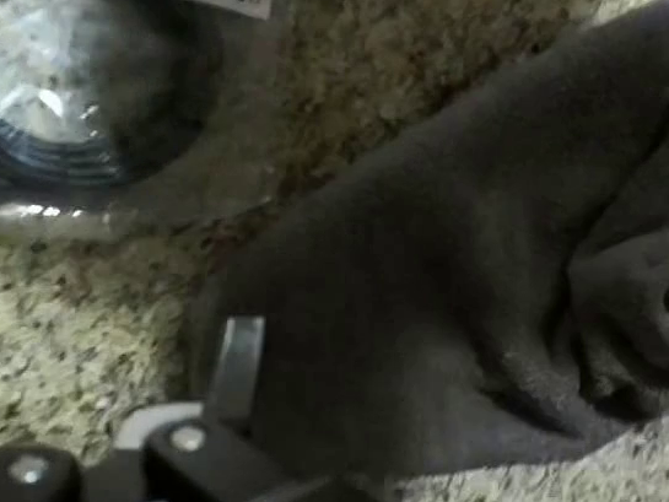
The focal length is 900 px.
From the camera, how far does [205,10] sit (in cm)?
40.9

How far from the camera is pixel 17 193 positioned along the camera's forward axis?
0.404 metres

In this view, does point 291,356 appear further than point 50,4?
Yes

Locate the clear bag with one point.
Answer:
[63, 55]

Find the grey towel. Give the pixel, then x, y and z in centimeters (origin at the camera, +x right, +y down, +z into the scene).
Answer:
(468, 253), at (6.8, 0.1, 45.8)

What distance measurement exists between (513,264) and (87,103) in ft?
0.739

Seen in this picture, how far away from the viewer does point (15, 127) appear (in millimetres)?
396

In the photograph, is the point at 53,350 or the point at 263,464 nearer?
the point at 263,464

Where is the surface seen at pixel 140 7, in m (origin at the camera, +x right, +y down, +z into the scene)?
(-0.085, -0.107, 0.399)

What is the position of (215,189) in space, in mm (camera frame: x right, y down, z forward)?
(-57, -29, 431)

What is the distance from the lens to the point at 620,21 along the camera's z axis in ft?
1.530

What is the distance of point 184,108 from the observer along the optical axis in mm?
416

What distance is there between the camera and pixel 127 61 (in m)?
0.403

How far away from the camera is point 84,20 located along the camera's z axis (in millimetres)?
395

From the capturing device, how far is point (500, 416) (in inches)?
19.05

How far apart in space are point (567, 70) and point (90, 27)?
0.761 feet

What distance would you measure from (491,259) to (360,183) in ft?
0.265

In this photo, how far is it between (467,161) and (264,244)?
0.109 meters

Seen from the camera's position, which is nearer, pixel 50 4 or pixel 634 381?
pixel 50 4
